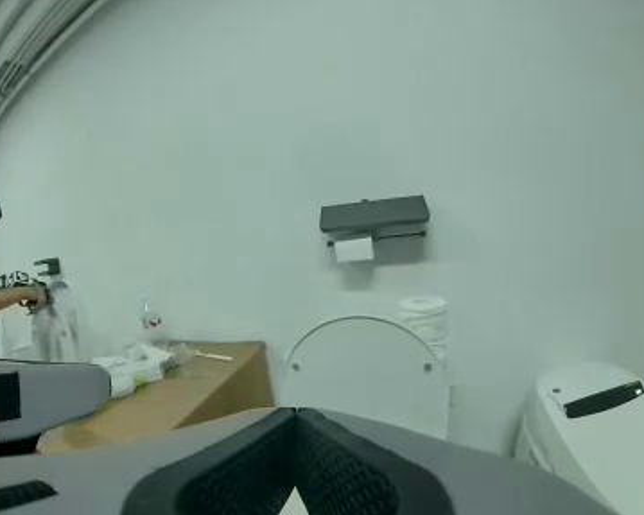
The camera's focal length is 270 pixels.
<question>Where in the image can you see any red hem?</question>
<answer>I don't see any red hem in this image.</answer>
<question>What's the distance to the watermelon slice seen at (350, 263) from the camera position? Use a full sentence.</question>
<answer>I can't find the watermelon slice in this picture.</answer>
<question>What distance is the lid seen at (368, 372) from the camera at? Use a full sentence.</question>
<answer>The estimated depth of the lid seen at (368, 372) from the camera is 20.6 in.</answer>
